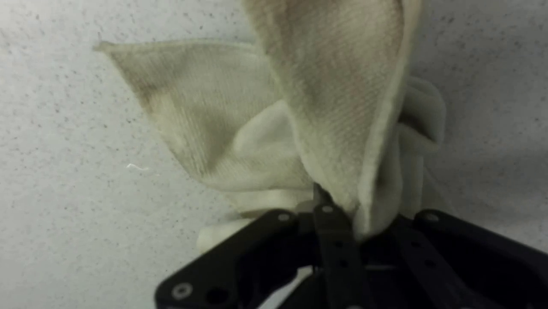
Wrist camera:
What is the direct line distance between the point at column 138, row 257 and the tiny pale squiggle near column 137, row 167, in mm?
~87 mm.
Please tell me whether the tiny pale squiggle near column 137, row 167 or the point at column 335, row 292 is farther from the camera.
The tiny pale squiggle near column 137, row 167.
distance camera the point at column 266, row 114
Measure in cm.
~16.9 cm.
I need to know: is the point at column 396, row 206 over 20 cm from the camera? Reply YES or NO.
NO.
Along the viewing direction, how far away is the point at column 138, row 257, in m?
~0.253 m.
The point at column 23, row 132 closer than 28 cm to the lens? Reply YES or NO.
YES.
